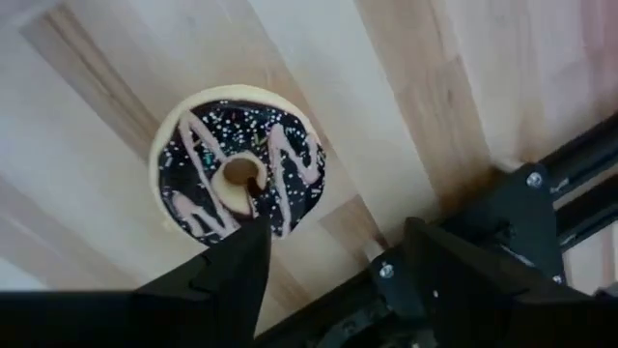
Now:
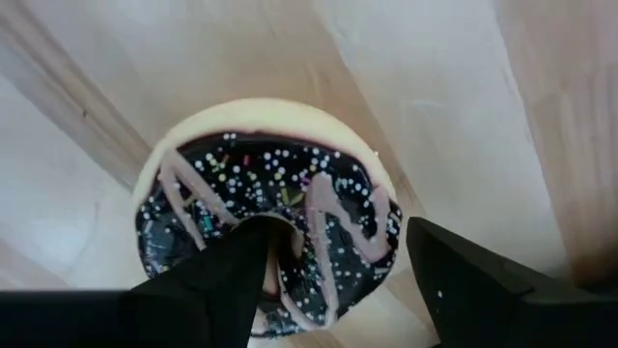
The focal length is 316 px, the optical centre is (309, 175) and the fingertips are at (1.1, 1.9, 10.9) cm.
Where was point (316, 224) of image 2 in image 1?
[274, 157]
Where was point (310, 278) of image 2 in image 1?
[272, 199]
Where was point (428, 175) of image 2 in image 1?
[342, 140]
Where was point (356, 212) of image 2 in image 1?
[298, 149]
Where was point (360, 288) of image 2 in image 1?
[304, 205]
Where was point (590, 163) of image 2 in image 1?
[436, 129]
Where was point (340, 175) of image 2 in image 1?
[288, 125]
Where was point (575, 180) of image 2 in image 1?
[430, 140]
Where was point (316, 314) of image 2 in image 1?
[276, 226]
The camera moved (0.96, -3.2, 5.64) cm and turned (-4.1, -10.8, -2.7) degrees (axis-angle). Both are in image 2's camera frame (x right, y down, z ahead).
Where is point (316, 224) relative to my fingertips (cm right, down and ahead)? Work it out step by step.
Same point in image 1: (274, 157)
Lens distortion: small
Corrected for the turn = (274, 157) rotated by (4.1, 10.8, 2.7) degrees = (335, 134)
Disparity in y = 134 − 224 = -90 px
Pixels from centre = 134 − 175 = -41 px
Depth = (focal length × move down − pixels from centre × move ahead) ÷ disparity = (316 × (-3.2) − (-41) × 5.64) ÷ (-90) = (-1011.2 − (-231.24)) ÷ (-90) = -779.96 ÷ (-90) = 8.7 cm
Right of the camera = (x − centre x) × depth ÷ focal length = (316 − 309) × 8.7 ÷ 316 = 0.2 cm
Down from the camera = (y − centre y) × depth ÷ focal length = (224 − 175) × 8.7 ÷ 316 = 1.3 cm
From the fingertips = (right, down, depth) − fingertips = (0.2, 1.3, 8.7) − (1.1, 1.9, 10.9) = (-0.9, -0.6, -2.2) cm
If I closed now, would that point be between the fingertips? maybe
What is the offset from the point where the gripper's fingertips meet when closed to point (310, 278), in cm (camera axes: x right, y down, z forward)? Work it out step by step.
Same point in image 1: (272, 199)
Lens distortion: small
Corrected for the turn = (272, 199) rotated by (4.1, 10.8, 2.7) degrees = (331, 176)
Disparity in y = 176 − 278 = -102 px
Pixels from centre = 176 − 175 = 1 px
Depth = (focal length × move down − pixels from centre × move ahead) ÷ disparity = (316 × (-3.2) − 1 × 5.64) ÷ (-102) = (-1011.2 − 5.64) ÷ (-102) = -1016.84 ÷ (-102) = 10.0 cm
Right of the camera = (x − centre x) × depth ÷ focal length = (310 − 309) × 10.0 ÷ 316 = 0.0 cm
Down from the camera = (y − centre y) × depth ÷ focal length = (278 − 175) × 10.0 ÷ 316 = 3.3 cm
From the fingertips = (right, down, depth) − fingertips = (0.0, 3.3, 10.0) − (1.1, 1.9, 10.9) = (-1.1, 1.4, -0.9) cm
If I closed now, would that point be between the fingertips? maybe
